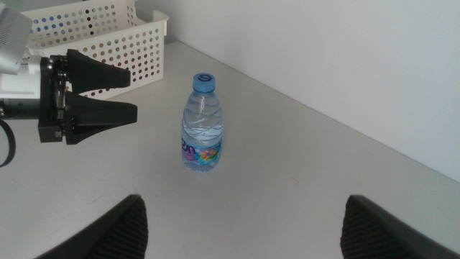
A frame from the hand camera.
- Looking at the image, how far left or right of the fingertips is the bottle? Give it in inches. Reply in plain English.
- About 1.8in left, I think.
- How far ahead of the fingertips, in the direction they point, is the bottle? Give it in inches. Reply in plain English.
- 13.2in ahead.
